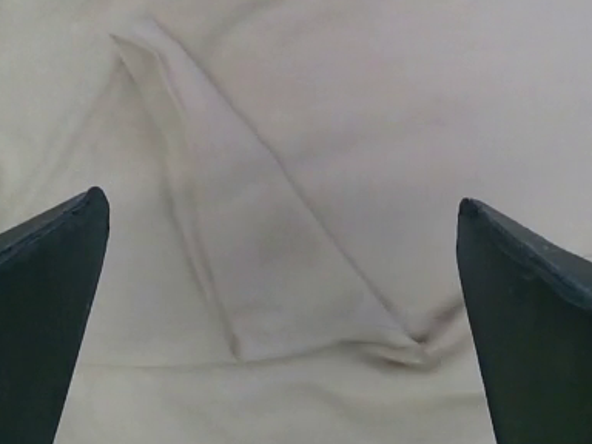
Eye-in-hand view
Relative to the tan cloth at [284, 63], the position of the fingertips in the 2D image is lower.
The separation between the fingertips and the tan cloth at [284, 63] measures 18.2 centimetres.
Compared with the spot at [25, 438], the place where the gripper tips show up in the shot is higher.
